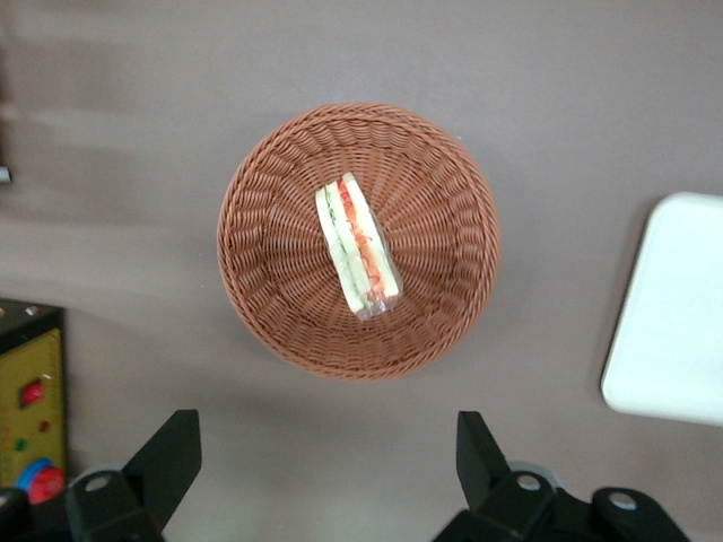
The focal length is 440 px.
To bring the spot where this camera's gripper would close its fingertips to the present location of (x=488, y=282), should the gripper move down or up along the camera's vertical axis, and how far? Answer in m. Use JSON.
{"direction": "up", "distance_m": 0.046}

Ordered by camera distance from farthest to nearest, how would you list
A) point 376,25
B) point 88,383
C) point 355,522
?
point 355,522 → point 88,383 → point 376,25

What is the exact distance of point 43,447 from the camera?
0.532m

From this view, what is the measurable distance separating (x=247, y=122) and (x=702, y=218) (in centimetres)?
51.9

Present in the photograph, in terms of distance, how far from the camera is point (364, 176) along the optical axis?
1.566 feet

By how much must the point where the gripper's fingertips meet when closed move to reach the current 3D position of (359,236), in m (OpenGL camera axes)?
(0.008, 0.090, -0.249)

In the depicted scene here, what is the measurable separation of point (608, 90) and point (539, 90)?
73 mm

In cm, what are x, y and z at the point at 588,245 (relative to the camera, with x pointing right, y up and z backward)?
(25.7, 3.6, -50.3)

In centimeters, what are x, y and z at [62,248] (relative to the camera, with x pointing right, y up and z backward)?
(-36.1, 3.3, -52.1)

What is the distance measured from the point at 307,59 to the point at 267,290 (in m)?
0.256

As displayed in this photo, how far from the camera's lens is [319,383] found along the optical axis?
1.818 feet

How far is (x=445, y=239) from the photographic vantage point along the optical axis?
19.37 inches

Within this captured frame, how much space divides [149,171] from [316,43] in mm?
234

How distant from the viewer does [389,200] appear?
1.563 feet

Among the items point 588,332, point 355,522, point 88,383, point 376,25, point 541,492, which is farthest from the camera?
point 355,522

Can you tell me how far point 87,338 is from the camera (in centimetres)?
54.8

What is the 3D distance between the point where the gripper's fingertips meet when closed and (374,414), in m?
0.419

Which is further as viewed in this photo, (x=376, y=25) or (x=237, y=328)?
(x=237, y=328)

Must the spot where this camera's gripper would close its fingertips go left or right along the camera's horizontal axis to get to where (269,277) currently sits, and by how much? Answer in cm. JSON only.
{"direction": "left", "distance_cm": 9.9}

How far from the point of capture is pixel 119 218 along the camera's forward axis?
1.675 ft

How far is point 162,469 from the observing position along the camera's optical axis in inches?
4.75

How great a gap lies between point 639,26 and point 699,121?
12.0cm

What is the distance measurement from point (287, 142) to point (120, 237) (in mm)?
242

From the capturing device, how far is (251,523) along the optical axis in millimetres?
607

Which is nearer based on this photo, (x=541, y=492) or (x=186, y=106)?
(x=541, y=492)

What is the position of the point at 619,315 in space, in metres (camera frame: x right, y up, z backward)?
(0.305, -0.046, -0.521)

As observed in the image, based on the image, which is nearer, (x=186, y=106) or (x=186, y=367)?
(x=186, y=106)
